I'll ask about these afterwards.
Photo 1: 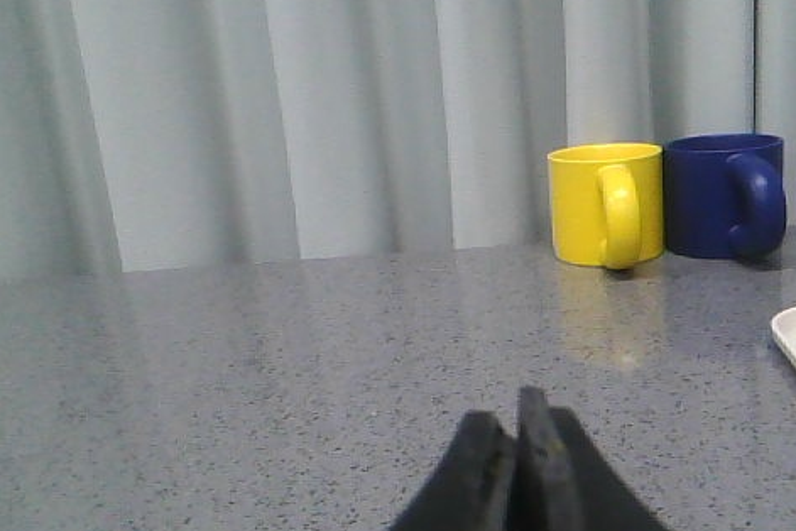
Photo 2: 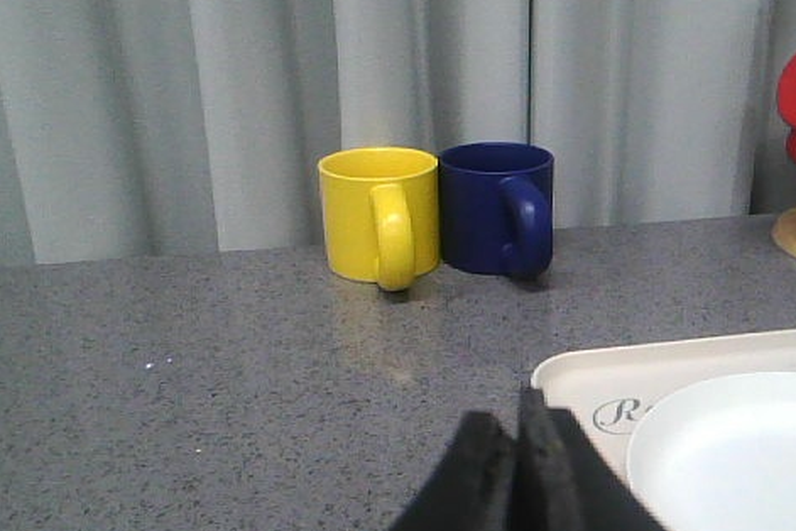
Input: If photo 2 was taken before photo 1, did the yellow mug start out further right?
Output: No
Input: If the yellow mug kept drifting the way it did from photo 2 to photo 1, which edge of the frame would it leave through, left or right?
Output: Right
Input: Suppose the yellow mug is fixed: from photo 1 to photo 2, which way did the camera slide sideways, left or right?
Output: Right
